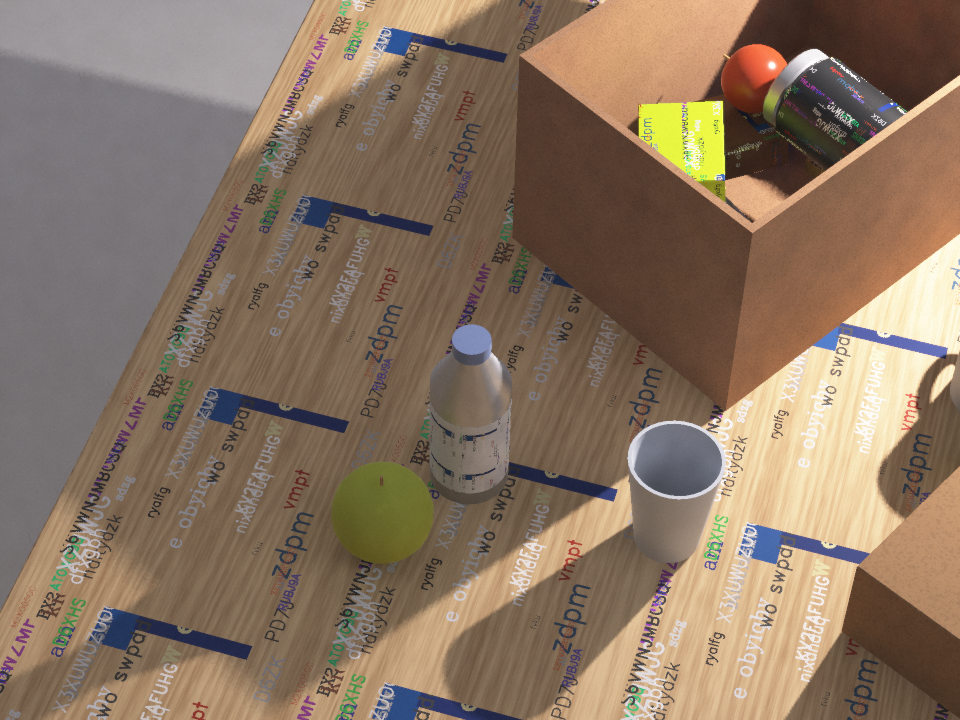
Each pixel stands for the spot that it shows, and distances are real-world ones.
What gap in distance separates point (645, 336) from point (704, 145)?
0.17 meters

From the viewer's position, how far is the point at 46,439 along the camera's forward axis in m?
2.91

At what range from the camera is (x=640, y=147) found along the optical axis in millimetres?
1920

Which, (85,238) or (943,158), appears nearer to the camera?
(943,158)

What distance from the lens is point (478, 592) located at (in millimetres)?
1916

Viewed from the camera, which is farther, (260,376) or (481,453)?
(260,376)

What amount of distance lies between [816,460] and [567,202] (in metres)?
0.30

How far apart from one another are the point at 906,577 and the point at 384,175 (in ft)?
2.10

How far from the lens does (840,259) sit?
2.01 metres

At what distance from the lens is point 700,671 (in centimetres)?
187.4

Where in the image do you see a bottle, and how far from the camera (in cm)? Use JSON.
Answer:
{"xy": [470, 419], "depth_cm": 188.4}

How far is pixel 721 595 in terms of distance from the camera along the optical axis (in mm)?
1918

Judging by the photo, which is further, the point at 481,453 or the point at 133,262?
the point at 133,262

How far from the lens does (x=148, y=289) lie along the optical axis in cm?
306.6

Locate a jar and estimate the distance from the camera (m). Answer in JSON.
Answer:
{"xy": [826, 108], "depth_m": 2.042}

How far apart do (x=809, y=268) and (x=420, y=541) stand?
1.270 ft

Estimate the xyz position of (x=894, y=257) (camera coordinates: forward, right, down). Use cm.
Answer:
(209.2, 35.4, -8.8)

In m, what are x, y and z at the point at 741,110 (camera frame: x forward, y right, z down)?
(2.129, 0.227, -0.217)

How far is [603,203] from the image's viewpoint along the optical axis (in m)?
2.01
